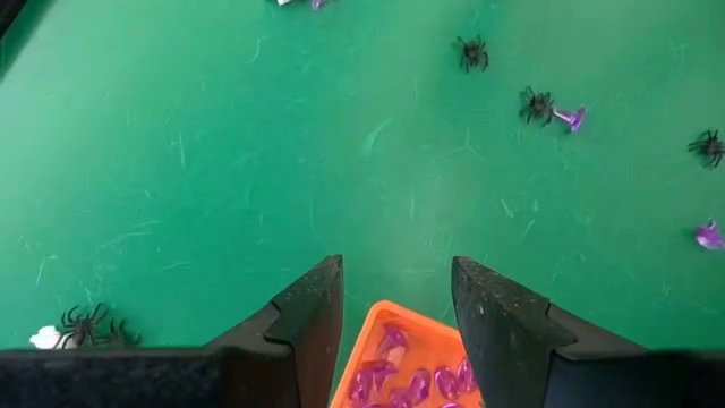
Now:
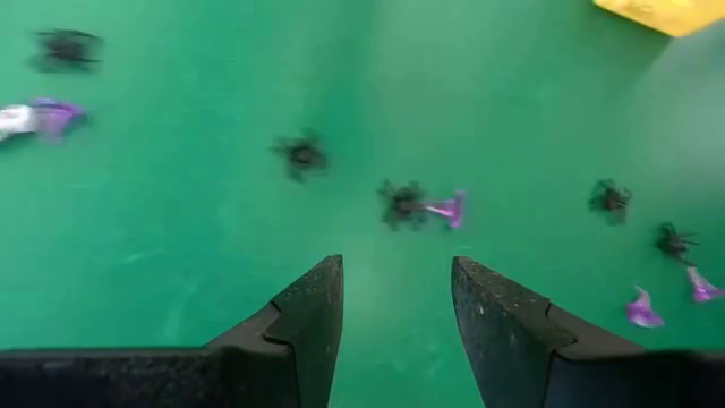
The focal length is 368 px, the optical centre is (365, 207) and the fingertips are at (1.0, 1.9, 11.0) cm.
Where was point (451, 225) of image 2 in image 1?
[570, 129]
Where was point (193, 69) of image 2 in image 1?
out of view
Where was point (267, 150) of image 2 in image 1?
[451, 45]
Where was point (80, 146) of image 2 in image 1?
[331, 16]
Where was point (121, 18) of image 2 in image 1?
out of view
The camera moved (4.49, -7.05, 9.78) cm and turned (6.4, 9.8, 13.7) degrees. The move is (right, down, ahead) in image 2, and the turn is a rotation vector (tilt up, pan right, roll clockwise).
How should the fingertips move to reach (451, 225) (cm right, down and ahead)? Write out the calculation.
Same point in image 1: (570, 129)
Lens distortion: small
Corrected for the turn = (570, 129) rotated by (-6.4, -9.8, -13.7) degrees = (474, 140)
Shift in y = 140 - 225 = -85 px
Pixels from centre = 140 - 207 = -67 px
Depth = (focal length × move down - pixels from centre × move ahead) / shift = (368 × (-7.05) - (-67) × 9.78) / (-85) = (-2594.4 - (-655.26)) / (-85) = -1939.14 / (-85) = 22.8 cm
Right of the camera = (x - centre x) × depth / focal length = (451 - 365) × 22.8 / 368 = 5.3 cm
Down from the camera = (y - centre y) × depth / focal length = (225 - 207) × 22.8 / 368 = 1.1 cm
From the fingertips = (right, down, depth) - fingertips = (5.3, 1.1, 22.8) - (1.0, 1.9, 11.0) = (4.3, -0.8, 11.8) cm
Between the fingers? no
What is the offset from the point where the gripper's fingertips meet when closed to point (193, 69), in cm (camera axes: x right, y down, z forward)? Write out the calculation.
Same point in image 1: out of view, so can't triangulate
Depth by eye ≈ 22.0 cm
Right of the camera = (x - centre x) × depth / focal length = (193 - 365) × 22.0 / 368 = -10.3 cm
Down from the camera = (y - centre y) × depth / focal length = (69 - 207) × 22.0 / 368 = -8.2 cm
From the fingertips = (right, down, depth) - fingertips = (-10.3, -8.2, 22.0) - (1.0, 1.9, 11.0) = (-11.3, -10.1, 11.0) cm
Between the fingers? no
